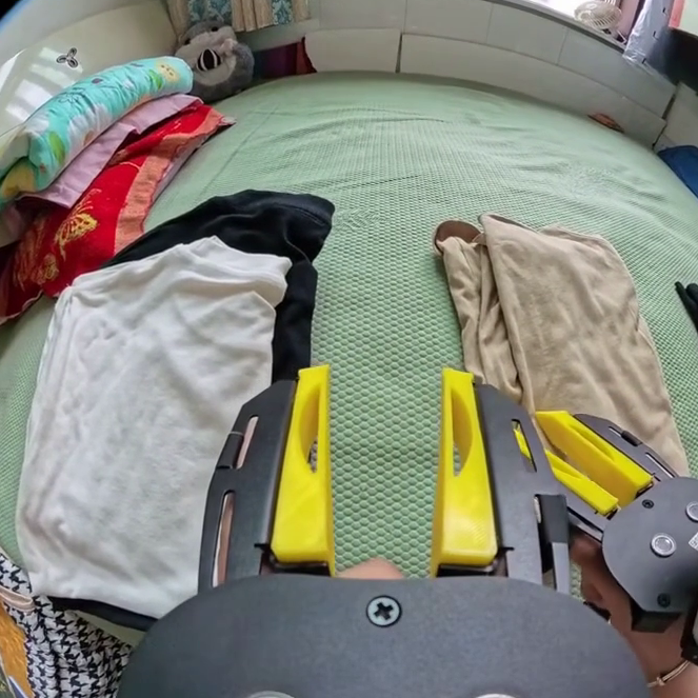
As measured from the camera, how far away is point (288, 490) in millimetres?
73

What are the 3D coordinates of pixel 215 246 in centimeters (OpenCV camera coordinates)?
(-12.1, -9.3, 24.7)

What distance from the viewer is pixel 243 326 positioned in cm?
21.7

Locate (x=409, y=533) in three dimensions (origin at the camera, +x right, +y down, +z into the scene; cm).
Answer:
(4.4, 14.3, 19.7)

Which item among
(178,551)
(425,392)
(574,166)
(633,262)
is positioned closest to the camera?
(178,551)

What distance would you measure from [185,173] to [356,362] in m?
0.610

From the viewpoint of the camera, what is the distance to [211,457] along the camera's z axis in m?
0.194

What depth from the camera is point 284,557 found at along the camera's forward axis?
0.058 meters

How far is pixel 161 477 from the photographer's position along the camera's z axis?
185mm

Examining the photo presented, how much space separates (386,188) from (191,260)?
29.4 centimetres

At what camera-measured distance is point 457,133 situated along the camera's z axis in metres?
0.554

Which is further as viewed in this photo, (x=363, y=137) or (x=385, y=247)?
(x=363, y=137)

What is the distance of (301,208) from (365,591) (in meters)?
0.283

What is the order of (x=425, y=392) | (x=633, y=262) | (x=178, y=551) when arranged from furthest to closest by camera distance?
(x=633, y=262)
(x=425, y=392)
(x=178, y=551)

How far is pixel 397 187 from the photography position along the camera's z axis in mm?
402

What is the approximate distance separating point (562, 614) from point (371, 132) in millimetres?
734

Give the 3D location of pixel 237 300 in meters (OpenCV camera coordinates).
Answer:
(-0.087, -0.038, 0.222)

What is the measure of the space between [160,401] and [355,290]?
207 mm

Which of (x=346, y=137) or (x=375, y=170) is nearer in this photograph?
(x=375, y=170)

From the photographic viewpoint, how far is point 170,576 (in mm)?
161

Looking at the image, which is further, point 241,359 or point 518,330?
point 518,330

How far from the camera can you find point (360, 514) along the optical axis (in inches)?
8.20

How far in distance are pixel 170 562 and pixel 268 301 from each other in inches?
8.55
